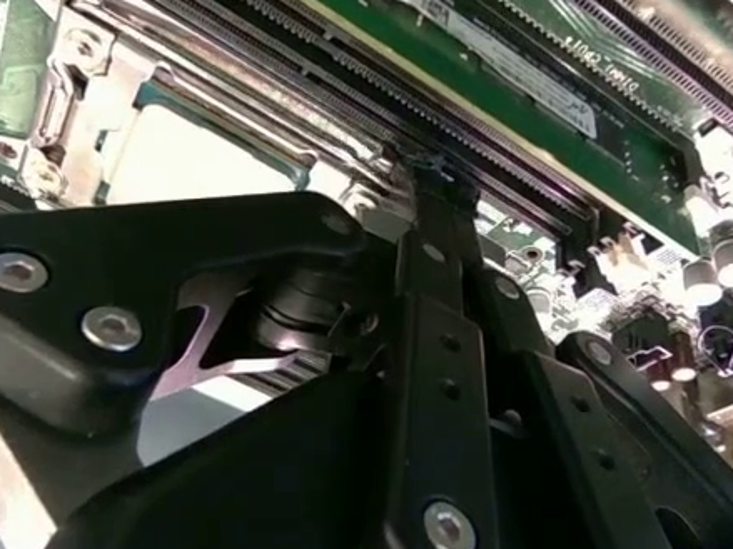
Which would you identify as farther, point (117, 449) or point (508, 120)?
point (508, 120)

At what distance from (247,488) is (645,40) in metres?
0.095

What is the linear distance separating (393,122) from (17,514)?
101mm

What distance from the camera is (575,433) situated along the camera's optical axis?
0.083m

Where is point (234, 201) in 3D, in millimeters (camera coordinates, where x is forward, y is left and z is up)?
(105, 21, 12)

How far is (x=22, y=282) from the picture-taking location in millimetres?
73

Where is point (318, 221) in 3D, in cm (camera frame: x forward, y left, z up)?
(11.1, 0.8, 0.9)

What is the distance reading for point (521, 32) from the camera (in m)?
0.121

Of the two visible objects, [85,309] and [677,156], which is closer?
[85,309]

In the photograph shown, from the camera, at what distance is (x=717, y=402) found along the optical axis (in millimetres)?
178

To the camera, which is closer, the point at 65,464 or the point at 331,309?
the point at 65,464

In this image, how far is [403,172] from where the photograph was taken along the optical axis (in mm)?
147

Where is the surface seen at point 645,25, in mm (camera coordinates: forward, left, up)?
(107, -46, 41)

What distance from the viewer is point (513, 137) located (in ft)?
0.334

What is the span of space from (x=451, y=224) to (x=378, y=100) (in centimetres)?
3.0

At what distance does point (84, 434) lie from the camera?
0.073 metres

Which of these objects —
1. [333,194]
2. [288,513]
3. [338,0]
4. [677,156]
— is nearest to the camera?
[288,513]

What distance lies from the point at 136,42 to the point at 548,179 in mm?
91

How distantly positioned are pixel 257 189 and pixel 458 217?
50 millimetres

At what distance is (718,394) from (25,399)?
172mm

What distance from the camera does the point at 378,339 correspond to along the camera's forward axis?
9.8 centimetres

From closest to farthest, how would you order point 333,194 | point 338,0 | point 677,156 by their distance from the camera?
point 338,0, point 677,156, point 333,194

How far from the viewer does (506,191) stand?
14.6cm
